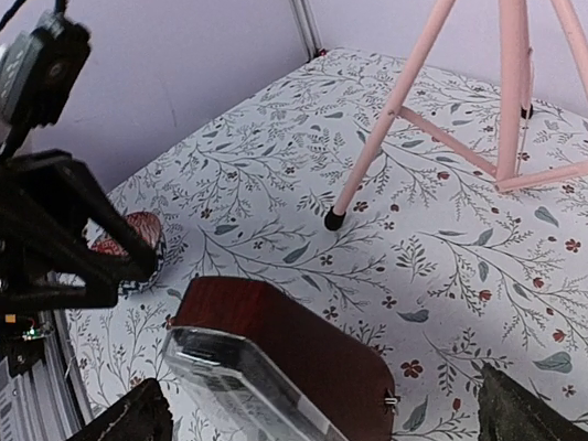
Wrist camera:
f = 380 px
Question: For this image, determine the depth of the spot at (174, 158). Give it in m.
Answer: 0.633

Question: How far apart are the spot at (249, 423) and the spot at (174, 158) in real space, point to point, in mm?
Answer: 555

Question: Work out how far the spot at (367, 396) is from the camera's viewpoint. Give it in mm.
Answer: 206

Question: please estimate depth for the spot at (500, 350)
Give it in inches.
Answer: 10.3

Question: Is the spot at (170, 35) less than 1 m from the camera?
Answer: yes

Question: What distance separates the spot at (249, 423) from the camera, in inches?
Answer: 5.9

